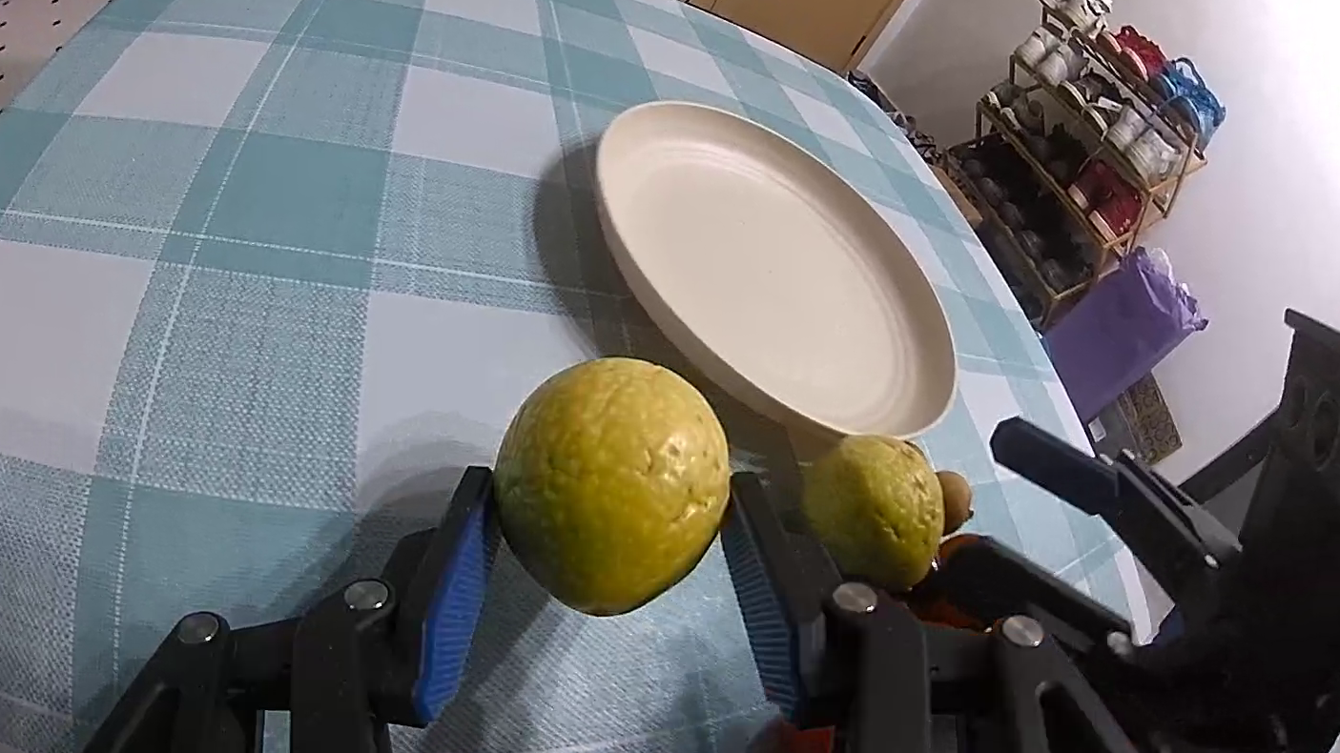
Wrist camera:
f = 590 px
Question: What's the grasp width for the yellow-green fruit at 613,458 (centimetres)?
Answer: 4.8 cm

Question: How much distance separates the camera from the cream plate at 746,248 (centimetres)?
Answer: 26.8 cm

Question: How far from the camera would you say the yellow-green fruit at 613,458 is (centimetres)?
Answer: 10.3 cm

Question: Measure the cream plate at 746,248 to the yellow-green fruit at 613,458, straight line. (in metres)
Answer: 0.188 m

